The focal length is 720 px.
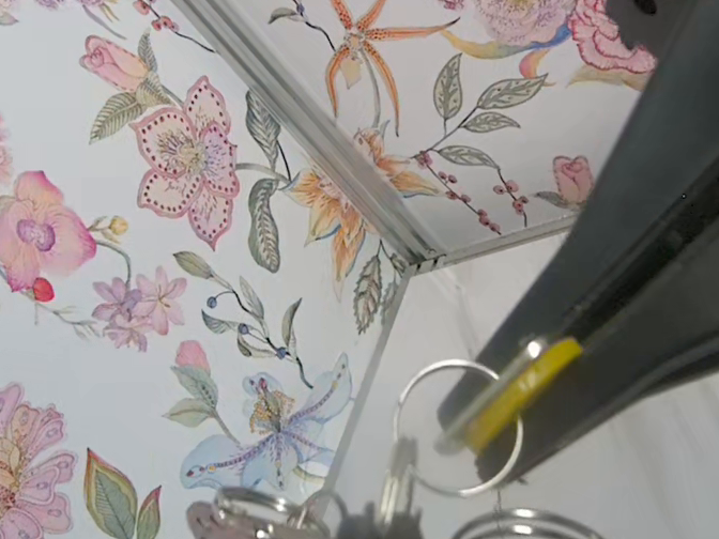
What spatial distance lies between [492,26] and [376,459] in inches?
17.07

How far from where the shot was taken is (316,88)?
34.46 inches

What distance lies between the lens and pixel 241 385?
812 millimetres

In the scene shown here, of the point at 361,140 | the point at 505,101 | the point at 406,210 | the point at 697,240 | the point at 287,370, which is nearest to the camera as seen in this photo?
the point at 697,240

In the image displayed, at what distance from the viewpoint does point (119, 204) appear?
0.74 m

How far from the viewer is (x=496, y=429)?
112 millimetres

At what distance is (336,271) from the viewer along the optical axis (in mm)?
930

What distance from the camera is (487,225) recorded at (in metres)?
0.94

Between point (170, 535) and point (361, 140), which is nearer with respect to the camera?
point (170, 535)

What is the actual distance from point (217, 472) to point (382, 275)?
32.9cm

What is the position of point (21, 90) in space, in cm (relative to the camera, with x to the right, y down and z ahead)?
(-32.6, -16.5, 68.9)

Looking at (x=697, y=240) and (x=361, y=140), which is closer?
(x=697, y=240)

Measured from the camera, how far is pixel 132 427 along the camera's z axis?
720 mm

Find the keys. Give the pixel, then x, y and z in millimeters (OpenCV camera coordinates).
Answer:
(524, 384), at (24, 15, 107)

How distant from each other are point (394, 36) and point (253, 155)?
0.22 meters

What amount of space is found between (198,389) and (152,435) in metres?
0.06

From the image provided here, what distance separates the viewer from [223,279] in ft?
2.67

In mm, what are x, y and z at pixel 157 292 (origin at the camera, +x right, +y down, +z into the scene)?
(-207, 17, 760)
